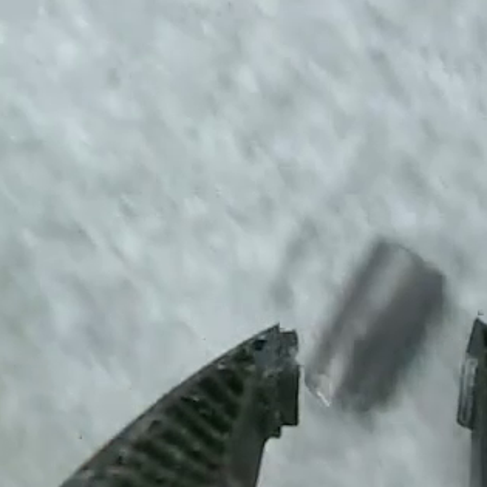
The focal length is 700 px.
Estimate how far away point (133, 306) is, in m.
0.155
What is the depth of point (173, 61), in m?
0.150
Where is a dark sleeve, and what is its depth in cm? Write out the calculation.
Pixel: (385, 299)
Edge pixels: (327, 403), (421, 258)
Size in pixels = √((421 − 327)² + (403 − 258)²) = 173 px
Real size ≈ 3.8 cm
Distance from the camera = focal length × real size ÷ size in pixels = 700 × 3.8 ÷ 173 = 15.4 cm
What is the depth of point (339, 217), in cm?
15.2
